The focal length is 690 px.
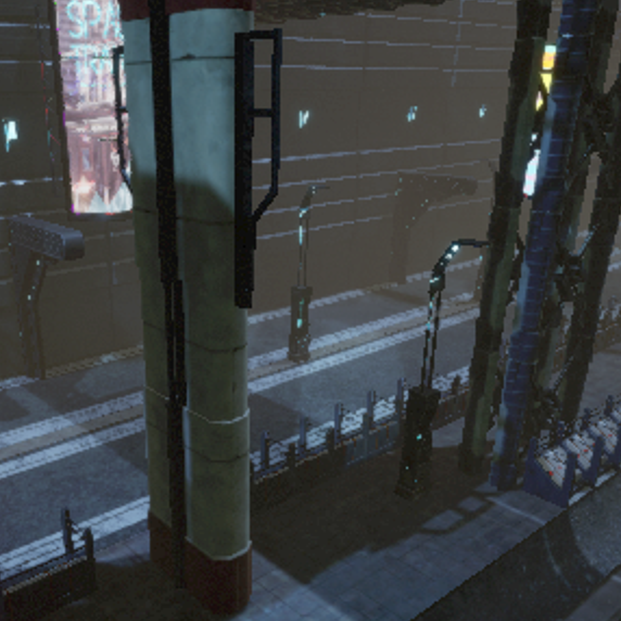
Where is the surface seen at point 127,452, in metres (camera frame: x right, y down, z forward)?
(-4.56, 3.53, 16.47)

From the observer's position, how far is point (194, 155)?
9225mm

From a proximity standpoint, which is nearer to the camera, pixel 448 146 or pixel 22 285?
pixel 22 285

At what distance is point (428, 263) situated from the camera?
35.8 m

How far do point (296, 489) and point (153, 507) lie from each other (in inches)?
156

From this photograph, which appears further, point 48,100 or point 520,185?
point 48,100

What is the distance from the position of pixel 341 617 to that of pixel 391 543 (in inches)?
96.2

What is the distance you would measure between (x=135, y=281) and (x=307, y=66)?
10.4 meters

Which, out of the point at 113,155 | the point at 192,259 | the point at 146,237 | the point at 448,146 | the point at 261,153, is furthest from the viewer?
the point at 448,146

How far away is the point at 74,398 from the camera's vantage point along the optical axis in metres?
19.4

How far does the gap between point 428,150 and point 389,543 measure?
76.2 feet

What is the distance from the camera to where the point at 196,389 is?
10.3m

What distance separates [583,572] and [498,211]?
24.5 ft

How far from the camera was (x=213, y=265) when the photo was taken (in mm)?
9446

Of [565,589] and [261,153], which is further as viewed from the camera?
[261,153]

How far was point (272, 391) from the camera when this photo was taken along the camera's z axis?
20481 millimetres

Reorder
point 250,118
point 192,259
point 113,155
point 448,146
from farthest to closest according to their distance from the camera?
1. point 448,146
2. point 113,155
3. point 192,259
4. point 250,118

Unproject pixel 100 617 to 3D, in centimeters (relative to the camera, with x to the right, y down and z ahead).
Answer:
(-354, 519, 1093)

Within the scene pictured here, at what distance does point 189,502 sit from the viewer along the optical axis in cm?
1099

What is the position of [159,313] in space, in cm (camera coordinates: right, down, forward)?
(-238, 7, 1064)

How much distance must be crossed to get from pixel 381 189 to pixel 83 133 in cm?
1437

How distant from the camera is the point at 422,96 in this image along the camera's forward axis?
3241cm

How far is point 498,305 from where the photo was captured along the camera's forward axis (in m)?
15.0
